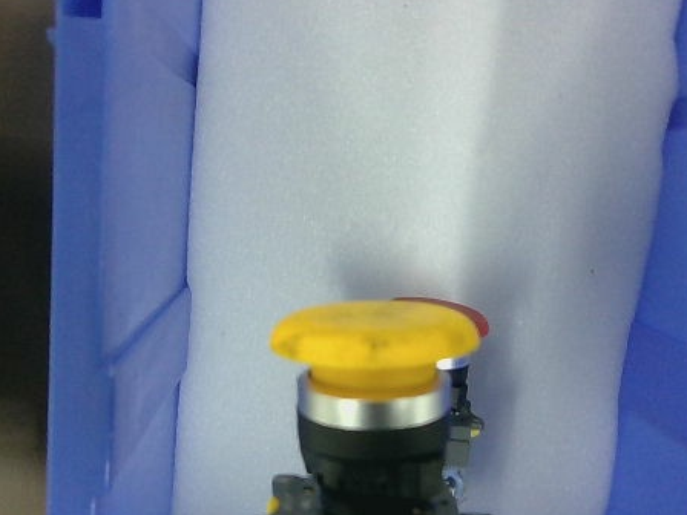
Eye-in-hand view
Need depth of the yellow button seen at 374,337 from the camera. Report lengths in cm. 13.9
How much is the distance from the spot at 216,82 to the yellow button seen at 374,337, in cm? 15.2
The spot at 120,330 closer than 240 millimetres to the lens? yes
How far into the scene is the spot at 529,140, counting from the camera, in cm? 27.0
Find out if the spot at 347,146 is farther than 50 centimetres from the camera no
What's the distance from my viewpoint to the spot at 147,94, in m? 0.190
